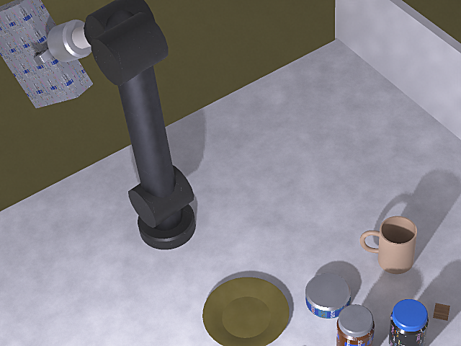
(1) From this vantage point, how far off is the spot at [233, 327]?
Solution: 1.7 metres, roughly.
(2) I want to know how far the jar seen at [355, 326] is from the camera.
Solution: Close to 1.6 metres.
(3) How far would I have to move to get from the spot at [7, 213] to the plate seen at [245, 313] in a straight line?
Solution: 0.6 metres
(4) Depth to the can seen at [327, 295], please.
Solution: 1.7 metres or so.
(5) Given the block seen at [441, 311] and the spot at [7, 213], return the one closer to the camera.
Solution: The block seen at [441, 311], it seems.
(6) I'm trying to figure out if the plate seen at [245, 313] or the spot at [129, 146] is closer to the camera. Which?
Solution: The plate seen at [245, 313] is nearer the lens.
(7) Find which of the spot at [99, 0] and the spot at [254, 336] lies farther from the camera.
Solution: The farther one is the spot at [99, 0].
